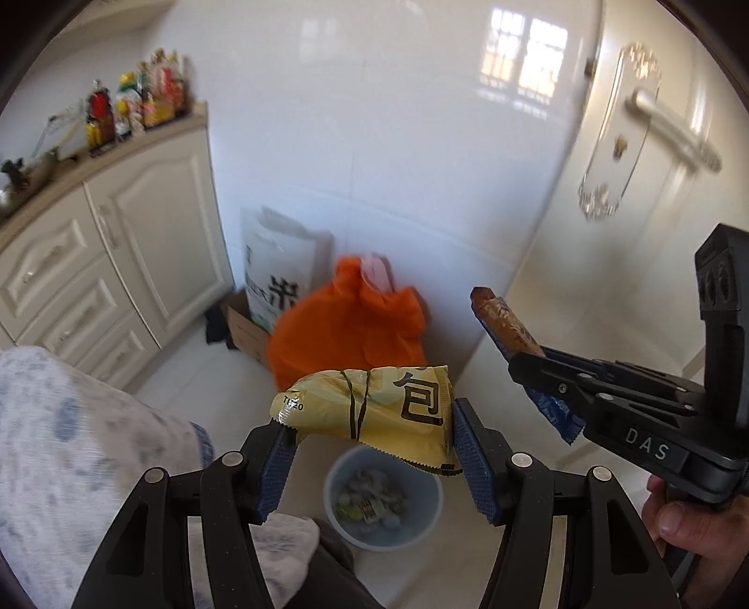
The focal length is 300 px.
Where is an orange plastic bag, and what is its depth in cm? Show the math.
Location: (347, 324)
Endpoints: (274, 331), (419, 305)
Apparent size = sqrt((419 - 274)**2 + (331 - 305)**2) = 147 px
True size ~ 32.1 cm
Depth = focal length * true size / apparent size = 300 * 32.1 / 147 = 65.5 cm
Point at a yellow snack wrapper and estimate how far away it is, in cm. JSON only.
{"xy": [399, 411], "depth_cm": 10.2}
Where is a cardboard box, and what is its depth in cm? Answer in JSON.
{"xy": [251, 339], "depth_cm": 88.2}
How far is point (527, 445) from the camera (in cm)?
62.6
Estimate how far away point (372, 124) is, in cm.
45.3
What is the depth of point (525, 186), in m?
0.403
